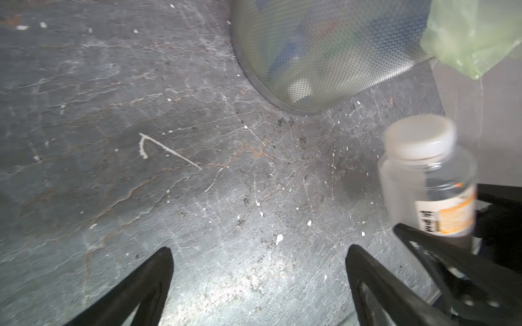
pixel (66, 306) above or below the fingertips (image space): below
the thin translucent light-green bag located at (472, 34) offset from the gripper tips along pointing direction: 6.8 cm
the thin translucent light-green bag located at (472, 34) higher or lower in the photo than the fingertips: higher
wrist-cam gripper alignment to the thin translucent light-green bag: 13.1 cm right and 9.9 cm up
